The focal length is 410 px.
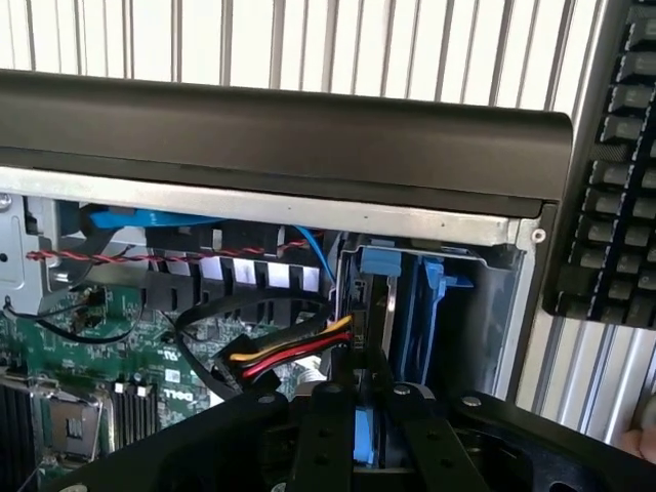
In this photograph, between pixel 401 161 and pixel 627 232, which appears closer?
pixel 401 161

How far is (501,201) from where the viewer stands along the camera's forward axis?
14.2 cm

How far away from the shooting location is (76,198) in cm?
16.2

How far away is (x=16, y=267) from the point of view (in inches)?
9.86

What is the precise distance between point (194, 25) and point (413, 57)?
6.71 inches

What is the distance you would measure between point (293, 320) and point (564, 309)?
20.0cm

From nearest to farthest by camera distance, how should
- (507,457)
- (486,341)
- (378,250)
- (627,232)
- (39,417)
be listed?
(507,457) < (378,250) < (486,341) < (627,232) < (39,417)

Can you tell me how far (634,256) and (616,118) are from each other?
0.093 meters

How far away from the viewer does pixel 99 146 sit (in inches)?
6.06

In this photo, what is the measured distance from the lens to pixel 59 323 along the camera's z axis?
352 millimetres

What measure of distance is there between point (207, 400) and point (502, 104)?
341mm

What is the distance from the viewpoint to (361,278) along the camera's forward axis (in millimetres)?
175

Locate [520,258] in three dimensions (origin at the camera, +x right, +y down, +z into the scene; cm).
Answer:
(7.3, 0.3, 15.2)

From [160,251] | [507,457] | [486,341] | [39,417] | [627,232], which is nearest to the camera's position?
[507,457]

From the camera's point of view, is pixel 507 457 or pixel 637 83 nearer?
pixel 507 457

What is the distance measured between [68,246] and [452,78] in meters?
0.271

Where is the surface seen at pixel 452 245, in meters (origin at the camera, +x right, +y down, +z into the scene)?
(0.055, -0.002, 0.179)

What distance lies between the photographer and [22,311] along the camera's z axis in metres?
0.256

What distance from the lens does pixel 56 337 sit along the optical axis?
358 millimetres

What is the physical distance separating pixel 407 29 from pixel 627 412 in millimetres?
358

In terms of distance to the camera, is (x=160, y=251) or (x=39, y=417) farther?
(x=39, y=417)

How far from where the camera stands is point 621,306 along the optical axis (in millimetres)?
281

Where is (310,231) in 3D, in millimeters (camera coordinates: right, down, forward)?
(-9, -10, 208)
